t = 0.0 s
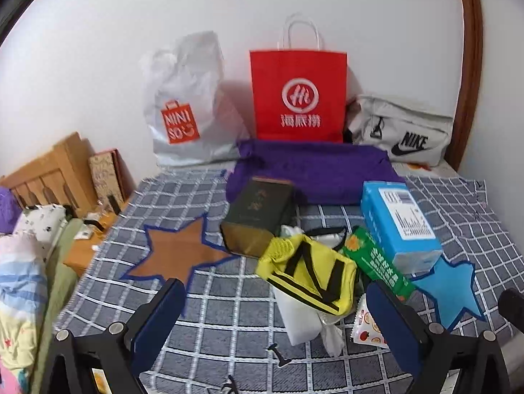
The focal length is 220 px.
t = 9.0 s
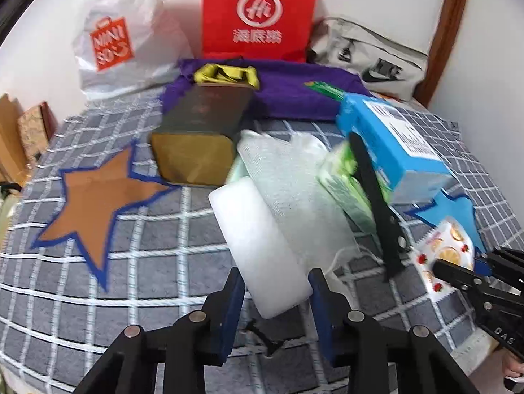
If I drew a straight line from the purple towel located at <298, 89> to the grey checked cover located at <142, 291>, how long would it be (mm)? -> 399 millimetres
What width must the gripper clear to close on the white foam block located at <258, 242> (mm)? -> Best guess: 31 millimetres.
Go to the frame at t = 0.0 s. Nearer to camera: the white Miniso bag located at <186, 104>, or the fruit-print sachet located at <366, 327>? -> Closer: the fruit-print sachet
